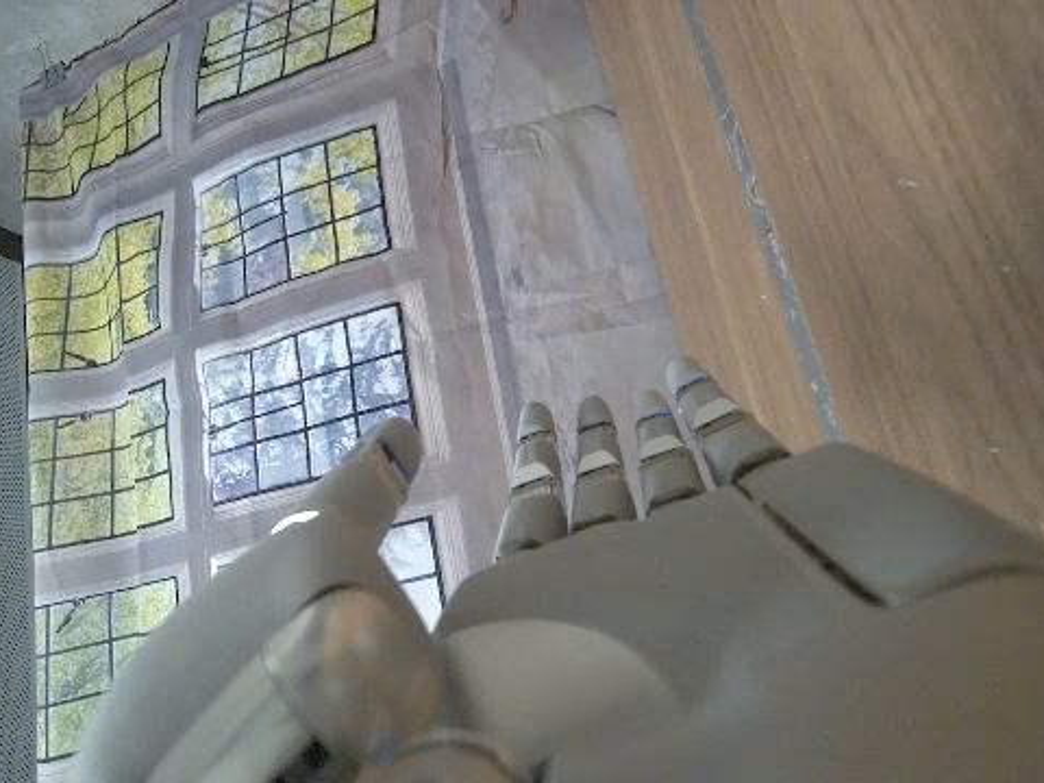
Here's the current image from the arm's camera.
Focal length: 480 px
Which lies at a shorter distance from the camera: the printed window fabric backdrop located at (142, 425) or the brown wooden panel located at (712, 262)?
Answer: the brown wooden panel
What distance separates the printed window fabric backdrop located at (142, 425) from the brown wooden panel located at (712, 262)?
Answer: 69.5 cm
